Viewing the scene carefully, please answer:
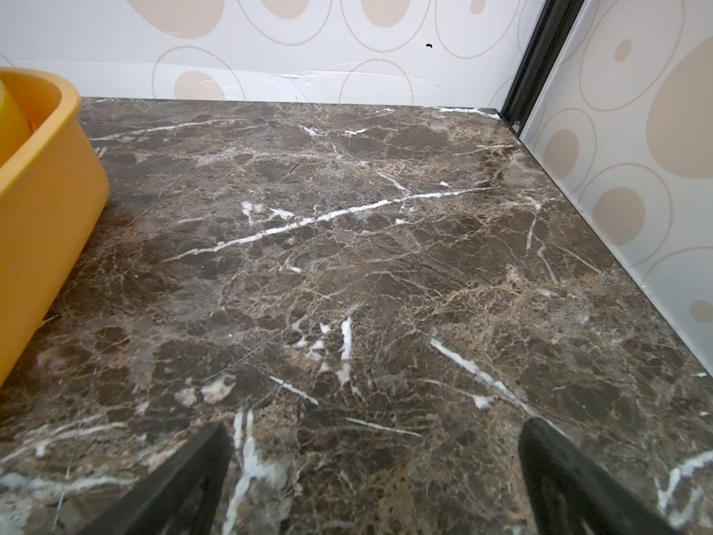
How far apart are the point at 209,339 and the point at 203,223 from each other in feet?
0.309

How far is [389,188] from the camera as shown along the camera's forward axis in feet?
0.902

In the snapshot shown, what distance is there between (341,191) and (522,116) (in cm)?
32.5

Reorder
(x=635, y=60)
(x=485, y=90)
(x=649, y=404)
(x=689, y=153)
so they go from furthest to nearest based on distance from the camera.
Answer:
(x=485, y=90)
(x=635, y=60)
(x=689, y=153)
(x=649, y=404)

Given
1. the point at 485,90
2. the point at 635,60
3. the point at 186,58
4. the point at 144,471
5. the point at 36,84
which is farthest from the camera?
the point at 485,90

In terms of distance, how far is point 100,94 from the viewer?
1.226 ft

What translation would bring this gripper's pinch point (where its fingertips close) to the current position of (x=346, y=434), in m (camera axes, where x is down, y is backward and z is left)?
(0.030, -0.059, 0.010)

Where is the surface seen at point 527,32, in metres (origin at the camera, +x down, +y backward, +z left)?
(-0.283, -0.367, -0.221)

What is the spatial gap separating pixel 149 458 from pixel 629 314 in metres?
0.304

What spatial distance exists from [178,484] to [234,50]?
41.7 cm

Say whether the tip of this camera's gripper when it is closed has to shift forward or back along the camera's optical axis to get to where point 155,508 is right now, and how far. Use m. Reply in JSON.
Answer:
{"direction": "back", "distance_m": 0.027}

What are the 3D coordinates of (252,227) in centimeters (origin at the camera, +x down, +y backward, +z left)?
(-2.9, -23.5, 7.8)

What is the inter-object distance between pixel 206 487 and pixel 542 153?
48.2cm

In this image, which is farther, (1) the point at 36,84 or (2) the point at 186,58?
(2) the point at 186,58

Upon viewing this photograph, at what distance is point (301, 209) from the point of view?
251 mm

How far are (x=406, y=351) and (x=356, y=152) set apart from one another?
20.3 centimetres

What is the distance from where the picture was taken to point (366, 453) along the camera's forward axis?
0.149m

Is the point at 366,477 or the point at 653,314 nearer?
the point at 366,477

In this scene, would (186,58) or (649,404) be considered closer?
(649,404)

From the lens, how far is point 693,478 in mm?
146

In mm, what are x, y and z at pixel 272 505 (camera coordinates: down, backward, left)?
(99, -136, 37)

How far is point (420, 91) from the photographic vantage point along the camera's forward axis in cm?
40.8

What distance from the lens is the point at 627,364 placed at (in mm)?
182

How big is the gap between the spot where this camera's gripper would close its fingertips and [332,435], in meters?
0.068

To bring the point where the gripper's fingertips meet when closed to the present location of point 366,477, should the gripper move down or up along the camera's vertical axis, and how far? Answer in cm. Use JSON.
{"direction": "down", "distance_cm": 4.4}

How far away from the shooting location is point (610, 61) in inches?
11.84

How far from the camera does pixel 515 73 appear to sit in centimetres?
40.0
